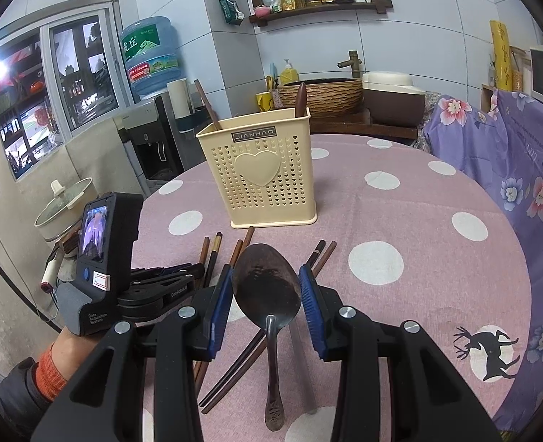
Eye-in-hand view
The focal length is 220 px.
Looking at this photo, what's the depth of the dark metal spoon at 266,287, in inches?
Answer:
4.2 inches
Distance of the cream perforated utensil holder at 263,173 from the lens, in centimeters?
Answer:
27.3 centimeters
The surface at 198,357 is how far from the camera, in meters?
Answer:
0.066 meters
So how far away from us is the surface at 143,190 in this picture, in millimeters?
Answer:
1079 millimeters
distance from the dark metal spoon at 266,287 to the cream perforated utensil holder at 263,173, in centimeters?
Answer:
19.1 centimeters
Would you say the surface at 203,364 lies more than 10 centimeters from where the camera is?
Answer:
yep
